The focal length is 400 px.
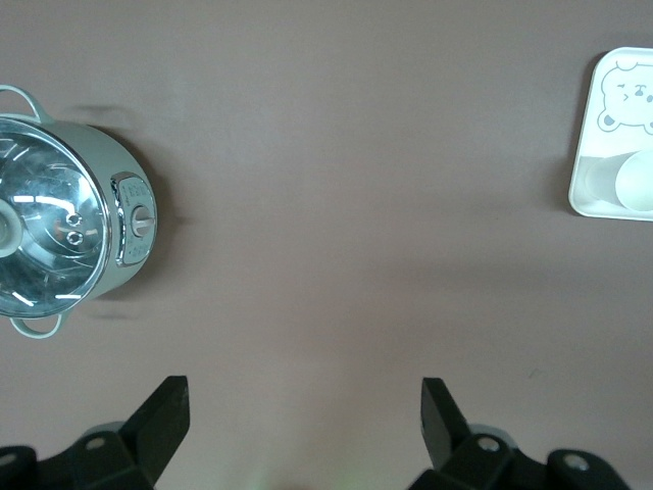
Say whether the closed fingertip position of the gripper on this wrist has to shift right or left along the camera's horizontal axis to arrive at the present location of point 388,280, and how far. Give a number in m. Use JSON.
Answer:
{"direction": "right", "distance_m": 0.099}

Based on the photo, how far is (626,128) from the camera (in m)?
0.54

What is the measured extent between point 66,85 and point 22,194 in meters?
0.17

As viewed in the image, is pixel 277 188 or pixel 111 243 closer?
pixel 111 243

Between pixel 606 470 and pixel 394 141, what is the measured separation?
50.6cm

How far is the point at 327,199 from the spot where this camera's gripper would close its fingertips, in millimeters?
434

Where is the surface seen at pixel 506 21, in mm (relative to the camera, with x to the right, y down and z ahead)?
(233, -300, 517)

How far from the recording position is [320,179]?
571mm

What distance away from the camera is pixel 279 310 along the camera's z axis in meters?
0.62

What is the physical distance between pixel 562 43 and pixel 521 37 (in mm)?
55

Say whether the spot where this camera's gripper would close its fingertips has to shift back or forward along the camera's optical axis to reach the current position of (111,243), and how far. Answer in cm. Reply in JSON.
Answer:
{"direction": "forward", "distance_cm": 30.6}

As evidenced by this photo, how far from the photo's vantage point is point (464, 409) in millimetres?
639

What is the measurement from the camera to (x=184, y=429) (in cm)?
14.8

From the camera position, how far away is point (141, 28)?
538 millimetres

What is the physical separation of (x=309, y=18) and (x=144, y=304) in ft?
1.60

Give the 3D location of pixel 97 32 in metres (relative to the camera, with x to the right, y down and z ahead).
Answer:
(-0.321, -0.300, 0.541)

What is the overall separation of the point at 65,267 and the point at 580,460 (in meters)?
0.62

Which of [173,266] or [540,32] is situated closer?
[540,32]

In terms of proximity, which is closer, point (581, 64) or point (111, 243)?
point (111, 243)

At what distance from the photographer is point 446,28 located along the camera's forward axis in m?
0.52

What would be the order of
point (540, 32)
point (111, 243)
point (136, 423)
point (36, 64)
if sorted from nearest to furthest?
point (136, 423)
point (111, 243)
point (540, 32)
point (36, 64)

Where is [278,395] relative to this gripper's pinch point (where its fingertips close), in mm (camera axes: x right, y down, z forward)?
(-75, 178, 484)

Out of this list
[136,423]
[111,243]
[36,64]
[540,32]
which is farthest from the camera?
[36,64]

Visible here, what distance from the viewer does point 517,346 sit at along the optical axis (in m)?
0.61

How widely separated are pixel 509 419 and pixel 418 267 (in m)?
0.30

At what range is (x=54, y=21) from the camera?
54.1 centimetres

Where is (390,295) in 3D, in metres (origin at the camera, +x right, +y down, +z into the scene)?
(0.092, 0.070, 0.604)
